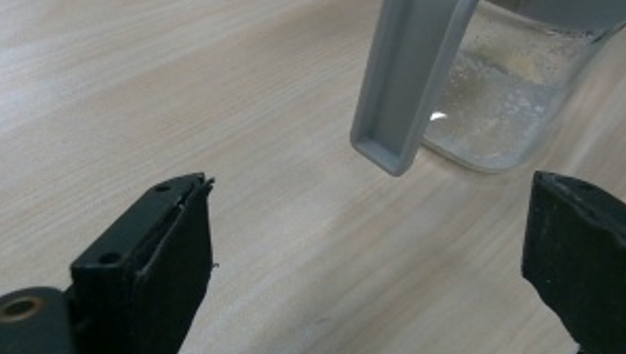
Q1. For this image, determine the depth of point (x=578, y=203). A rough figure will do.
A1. 80 mm

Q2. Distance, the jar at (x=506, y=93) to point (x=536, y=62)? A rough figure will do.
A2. 14 mm

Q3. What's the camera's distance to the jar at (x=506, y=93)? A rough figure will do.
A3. 147 mm

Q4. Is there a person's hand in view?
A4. No, there isn't.

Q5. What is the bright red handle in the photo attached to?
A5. The handle is grey, not red, and it is attached to a clear container.

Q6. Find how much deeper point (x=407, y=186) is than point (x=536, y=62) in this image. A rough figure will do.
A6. 35 mm

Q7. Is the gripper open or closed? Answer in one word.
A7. Open

